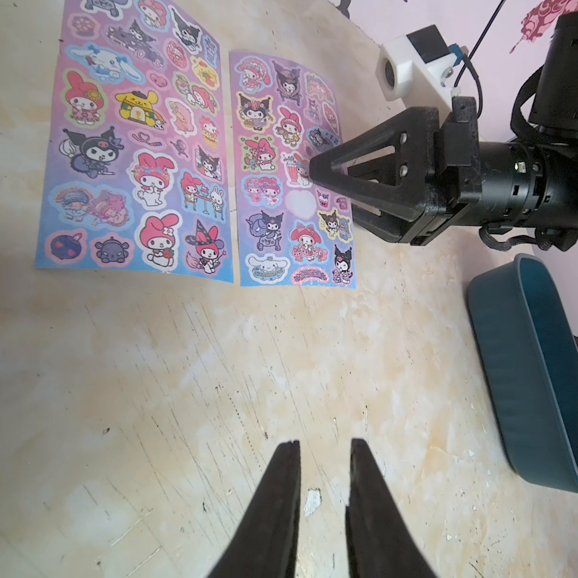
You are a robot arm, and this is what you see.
- sideways alignment to the sticker sheet at 294,217: Left by 17 millimeters.
- the sticker sheet at 294,217 offset from the jaw tips along pointing direction: 159 millimeters.
- end effector tip to the dark teal storage box at 534,372 distance: 320 millimeters.
